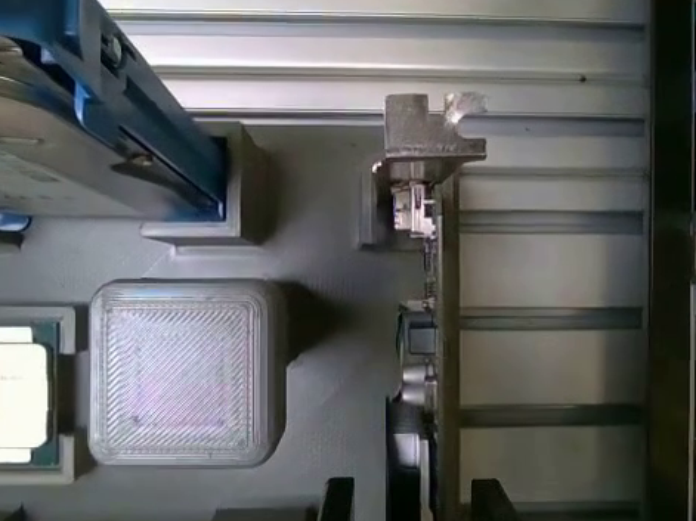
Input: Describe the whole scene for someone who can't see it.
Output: The camera looks down on a grey work surface with a rounded square grey piece that has a ridged top, next to a green and silver chip-like part in a grey holder. A blue and metallic object rests in a grey support at the upper left. On the right, an upright plate with small mechanical parts stands in front of a ribbed metal surface.
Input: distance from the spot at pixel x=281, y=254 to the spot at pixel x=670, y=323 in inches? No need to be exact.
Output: 6
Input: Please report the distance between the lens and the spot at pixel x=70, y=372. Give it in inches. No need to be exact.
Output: 9
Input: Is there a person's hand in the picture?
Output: No, there is no hand in view.
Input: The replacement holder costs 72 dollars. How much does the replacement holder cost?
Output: 72 dollars
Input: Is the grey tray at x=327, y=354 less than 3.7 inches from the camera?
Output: No
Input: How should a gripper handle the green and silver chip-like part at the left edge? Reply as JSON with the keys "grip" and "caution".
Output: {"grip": "hold it lightly by its outer edges", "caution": "avoid pressing on or scraping its surfaces"}
